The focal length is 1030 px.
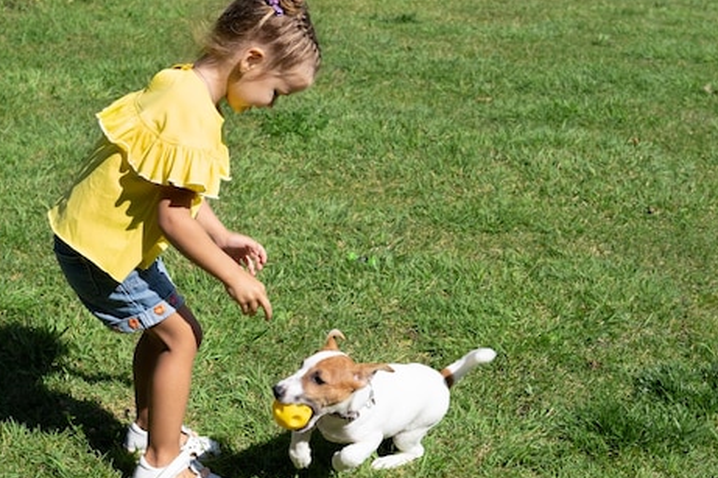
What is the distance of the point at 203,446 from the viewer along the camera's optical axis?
331 cm

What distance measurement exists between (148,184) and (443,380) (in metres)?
1.17

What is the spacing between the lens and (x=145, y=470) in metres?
3.04

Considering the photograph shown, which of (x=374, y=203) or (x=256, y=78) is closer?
(x=256, y=78)

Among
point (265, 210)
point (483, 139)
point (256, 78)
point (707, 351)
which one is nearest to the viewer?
point (256, 78)

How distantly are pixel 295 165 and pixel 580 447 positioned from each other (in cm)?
284

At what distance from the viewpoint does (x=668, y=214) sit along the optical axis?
5.49 m

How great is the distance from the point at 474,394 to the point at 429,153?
2.57 meters

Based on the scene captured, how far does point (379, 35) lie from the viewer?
30.8 feet

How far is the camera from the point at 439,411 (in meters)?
3.26

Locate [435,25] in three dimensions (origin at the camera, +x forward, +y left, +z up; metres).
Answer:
(10.03, -0.74, 2.08)

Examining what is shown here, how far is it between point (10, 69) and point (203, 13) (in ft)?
15.0

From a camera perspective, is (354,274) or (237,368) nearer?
(237,368)

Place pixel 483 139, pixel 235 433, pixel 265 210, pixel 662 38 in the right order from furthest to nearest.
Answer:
pixel 662 38 → pixel 483 139 → pixel 265 210 → pixel 235 433

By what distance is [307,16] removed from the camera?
2.87 metres

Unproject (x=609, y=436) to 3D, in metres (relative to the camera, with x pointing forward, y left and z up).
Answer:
(3.48, -0.85, -0.67)

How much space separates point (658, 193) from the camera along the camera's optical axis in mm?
5681

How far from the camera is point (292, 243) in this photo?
4.80 meters

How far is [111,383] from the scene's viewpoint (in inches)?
145

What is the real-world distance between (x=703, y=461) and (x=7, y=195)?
3.42 m

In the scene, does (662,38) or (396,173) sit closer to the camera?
(396,173)

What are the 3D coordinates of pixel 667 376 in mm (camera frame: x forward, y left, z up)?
(3824, -1142, -508)

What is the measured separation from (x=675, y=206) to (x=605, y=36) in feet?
15.6
